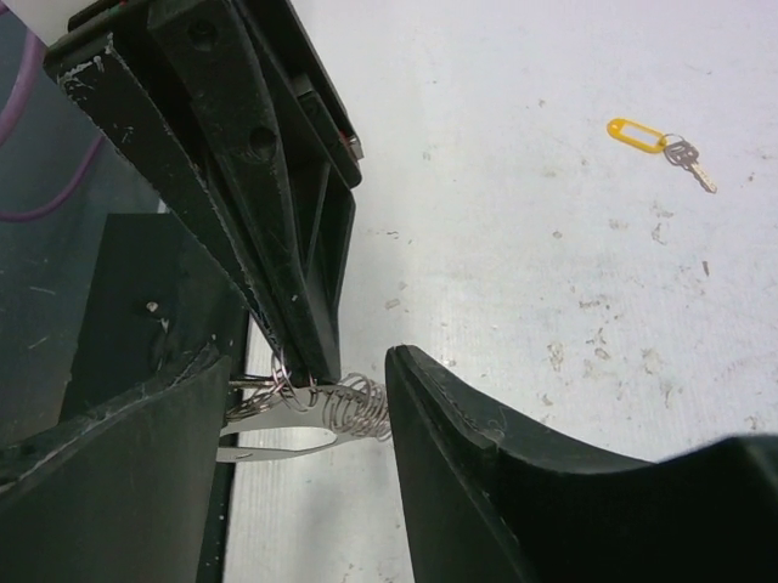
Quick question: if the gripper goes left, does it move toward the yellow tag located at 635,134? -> No.
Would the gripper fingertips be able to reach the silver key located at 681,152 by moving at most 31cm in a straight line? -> No.
